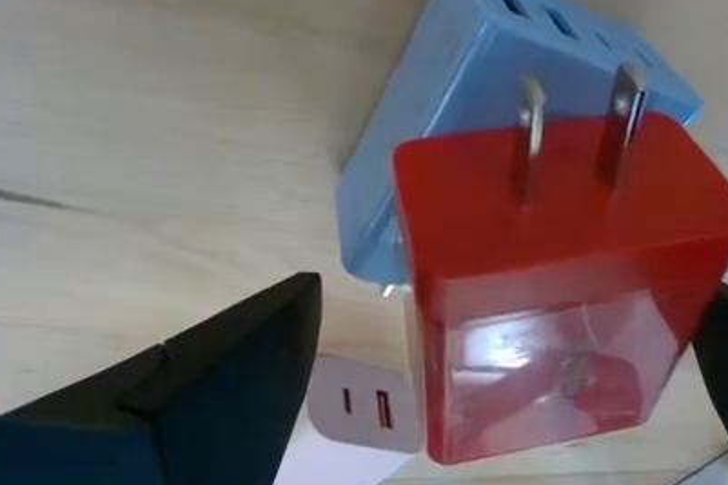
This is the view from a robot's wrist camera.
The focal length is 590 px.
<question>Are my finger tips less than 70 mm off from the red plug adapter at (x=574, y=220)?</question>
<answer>yes</answer>
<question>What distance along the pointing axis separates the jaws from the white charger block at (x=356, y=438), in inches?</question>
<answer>1.5 in from the fingertips.</answer>
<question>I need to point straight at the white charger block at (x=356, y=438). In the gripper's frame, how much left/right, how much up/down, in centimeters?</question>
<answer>Go 3.7 cm left and 6.7 cm down.</answer>
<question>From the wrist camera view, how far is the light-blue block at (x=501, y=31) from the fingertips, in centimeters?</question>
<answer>5.1 cm away.</answer>
